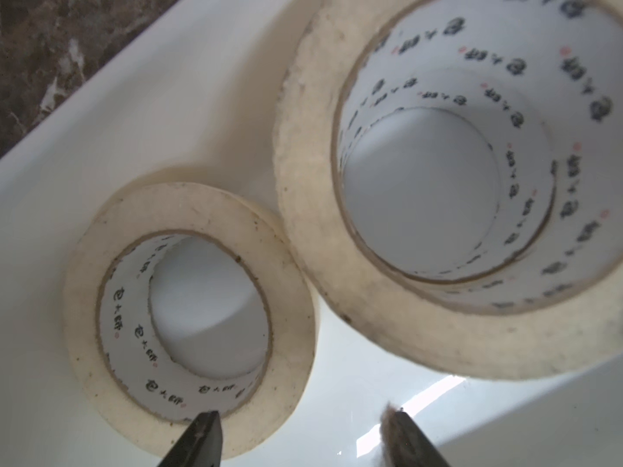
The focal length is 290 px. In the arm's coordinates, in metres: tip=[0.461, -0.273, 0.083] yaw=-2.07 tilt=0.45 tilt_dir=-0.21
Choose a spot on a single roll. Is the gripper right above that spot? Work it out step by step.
Single roll: pixel (292, 325)
Where the gripper would land: (310, 386)
Error right in the picture ≈ -0.008 m
Error up in the picture ≈ 0.024 m
Picture right, in the arm's axes = (cos(yaw), sin(yaw)) = (cos(-2.07), sin(-2.07)) = (-0.479, -0.878)
Picture up, in the arm's axes = (-sin(yaw), cos(yaw)) = (0.878, -0.479)
Move = error right × picture right + error up × picture up = -0.008 × (-0.479, -0.878) + 0.024 × (0.878, -0.479) = (0.025, -0.004) m
Goal = tip + move = (0.461, -0.273) + (0.025, -0.004) = (0.486, -0.277) m
Length of the move = √(0.025² + (-0.004)²) = 0.025 m
Lined up (within 0.02 m)? 0.025 ≥ 0.02, so no
